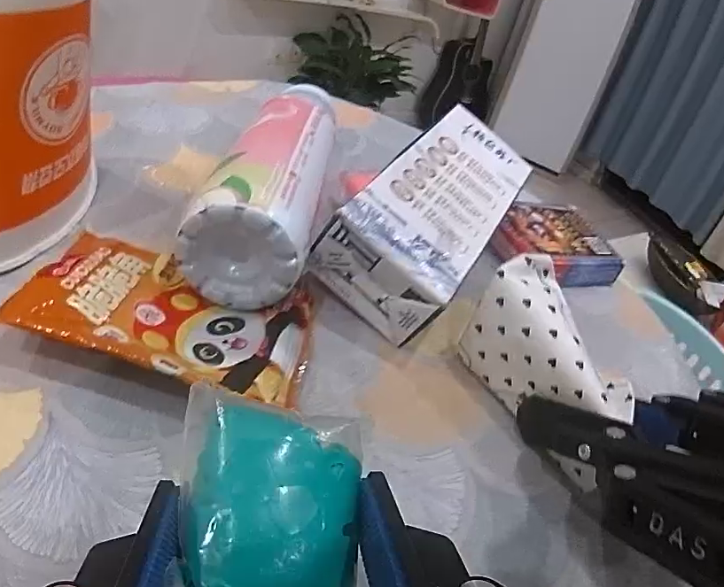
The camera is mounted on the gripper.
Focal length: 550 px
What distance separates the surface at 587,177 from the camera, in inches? 115.7 in
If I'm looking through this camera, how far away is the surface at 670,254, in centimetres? 119.9 cm
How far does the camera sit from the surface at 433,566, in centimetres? 8.3 cm
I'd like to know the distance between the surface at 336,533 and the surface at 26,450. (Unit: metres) 0.113 m
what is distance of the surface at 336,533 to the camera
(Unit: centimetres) 10.4 cm
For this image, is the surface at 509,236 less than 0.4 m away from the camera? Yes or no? yes
